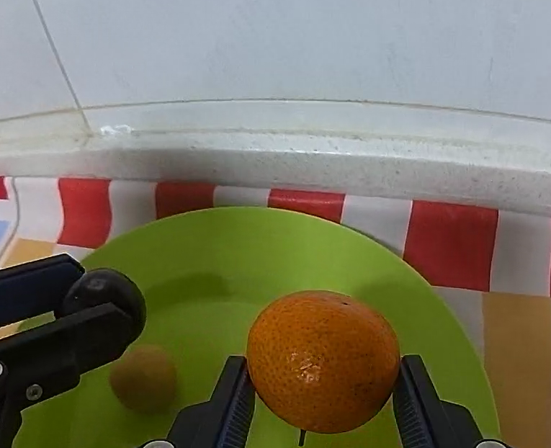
<question>how far between the surface at [63, 325] and the surface at [479, 95]
Roughly is fine.</question>
<answer>approximately 7 inches</answer>
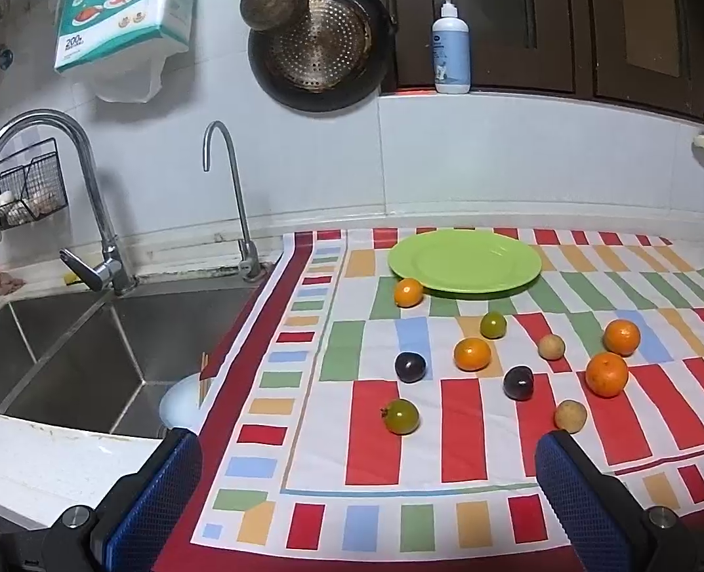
<question>how far between the surface at [477, 260] and the surface at [353, 37]
Roughly is fine.</question>
<answer>approximately 15 inches</answer>
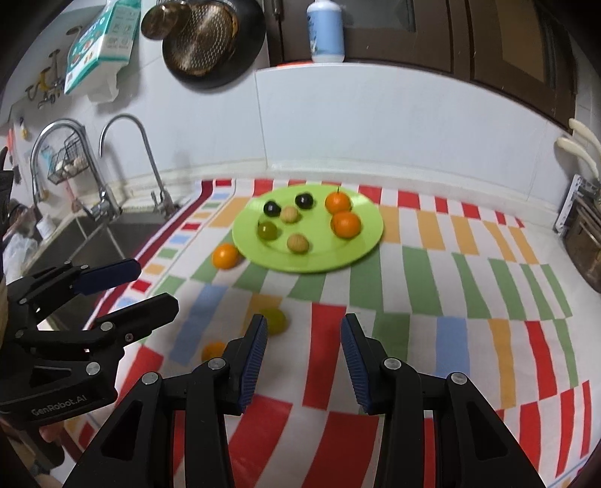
<question>how far between the surface at [460, 417] and the surface at [474, 201]
Roughly is fine.</question>
<answer>approximately 18 inches</answer>
